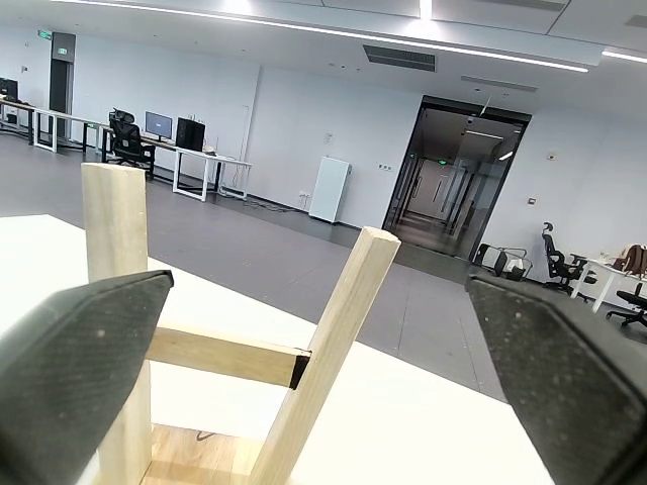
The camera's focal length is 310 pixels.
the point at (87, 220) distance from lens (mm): 172
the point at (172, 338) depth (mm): 195
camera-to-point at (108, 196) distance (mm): 169
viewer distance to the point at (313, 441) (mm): 306
